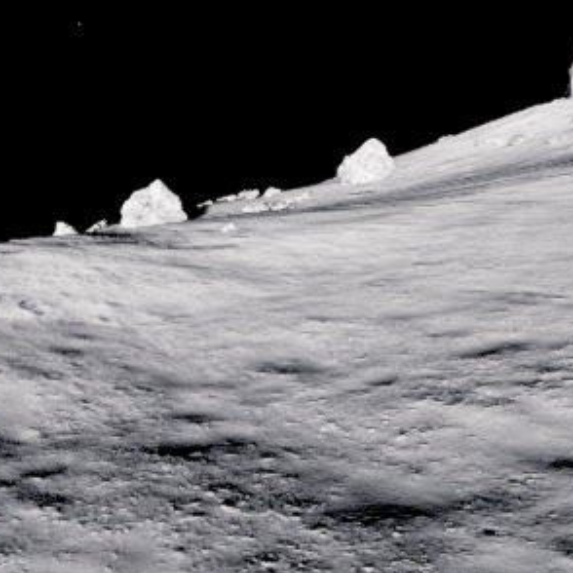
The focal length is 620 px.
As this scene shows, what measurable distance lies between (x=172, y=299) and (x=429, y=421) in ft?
24.3

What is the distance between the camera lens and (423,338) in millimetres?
9421

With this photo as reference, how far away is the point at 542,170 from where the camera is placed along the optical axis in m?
26.7

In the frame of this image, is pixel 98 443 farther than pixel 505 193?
No

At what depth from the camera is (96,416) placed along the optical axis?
7169 millimetres

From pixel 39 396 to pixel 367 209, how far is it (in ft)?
53.1

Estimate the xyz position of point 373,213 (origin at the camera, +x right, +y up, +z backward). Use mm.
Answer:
(2587, 2192, -20810)

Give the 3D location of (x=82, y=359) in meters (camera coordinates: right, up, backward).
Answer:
(-3.14, -1.14, -9.15)

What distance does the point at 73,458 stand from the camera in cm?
594

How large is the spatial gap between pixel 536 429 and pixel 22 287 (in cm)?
1116

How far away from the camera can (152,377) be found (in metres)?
8.53

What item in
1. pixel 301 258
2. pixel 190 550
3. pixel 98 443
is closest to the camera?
pixel 190 550

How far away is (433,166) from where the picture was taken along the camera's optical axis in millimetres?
38663

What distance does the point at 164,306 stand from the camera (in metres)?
12.4

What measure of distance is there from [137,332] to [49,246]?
28.1 ft

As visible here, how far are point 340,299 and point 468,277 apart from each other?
7.81ft

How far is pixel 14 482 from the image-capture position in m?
5.38

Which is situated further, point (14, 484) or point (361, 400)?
point (361, 400)

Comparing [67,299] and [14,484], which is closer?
[14,484]

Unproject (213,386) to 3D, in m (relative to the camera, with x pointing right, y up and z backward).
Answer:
(-1.02, -1.39, -8.30)

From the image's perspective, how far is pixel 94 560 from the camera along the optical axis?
4070 millimetres

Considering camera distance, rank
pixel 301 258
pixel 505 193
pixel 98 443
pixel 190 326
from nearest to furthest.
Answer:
pixel 98 443 < pixel 190 326 < pixel 301 258 < pixel 505 193

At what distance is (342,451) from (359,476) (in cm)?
61
